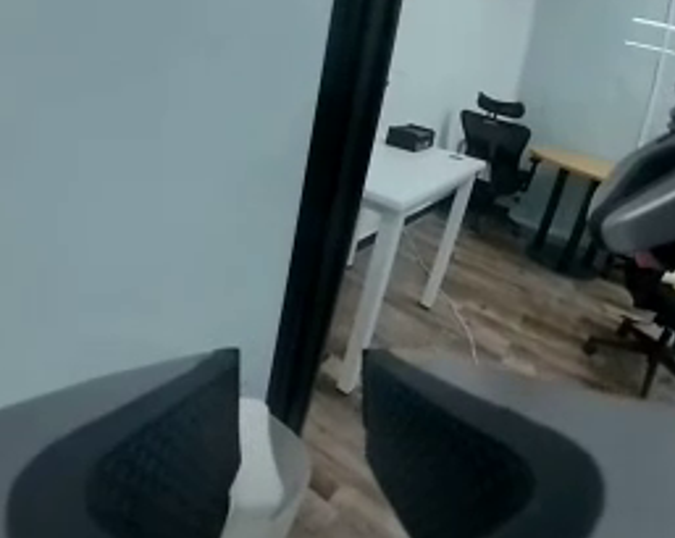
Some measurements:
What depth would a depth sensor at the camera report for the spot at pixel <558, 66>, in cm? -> I'd say 278.8 centimeters.
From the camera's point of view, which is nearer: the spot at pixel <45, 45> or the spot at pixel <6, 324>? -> The nearer one is the spot at pixel <45, 45>.
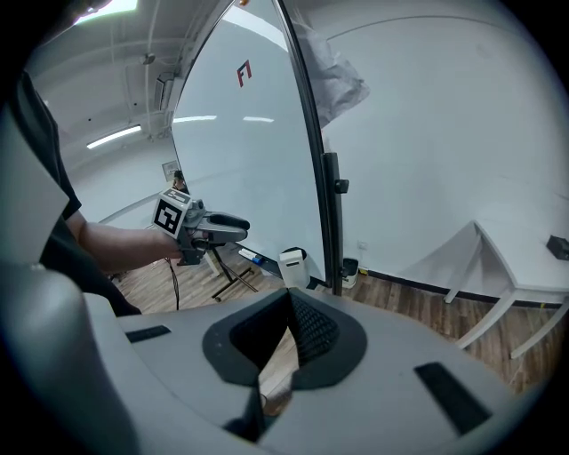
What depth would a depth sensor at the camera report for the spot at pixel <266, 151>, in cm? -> I'd say 28.3 centimeters.
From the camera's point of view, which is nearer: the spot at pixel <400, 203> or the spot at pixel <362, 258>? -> The nearer one is the spot at pixel <400, 203>.
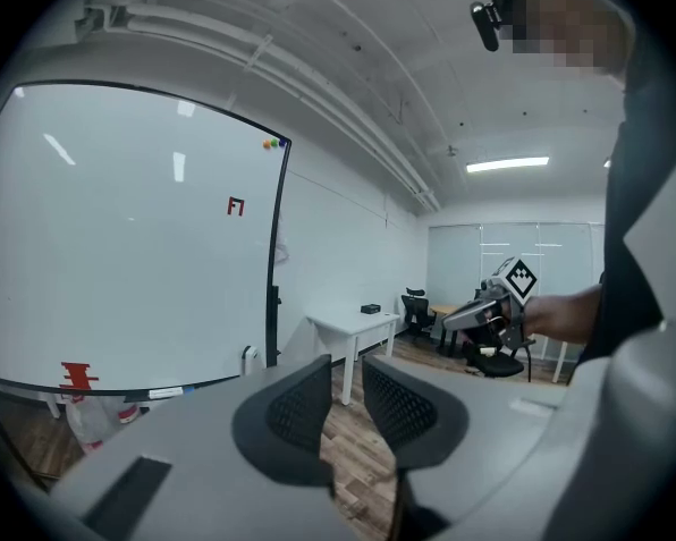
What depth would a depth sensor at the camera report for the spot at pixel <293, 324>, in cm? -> I'd say 165.2 centimeters.
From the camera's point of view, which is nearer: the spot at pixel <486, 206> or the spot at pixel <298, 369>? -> The nearer one is the spot at pixel <298, 369>.
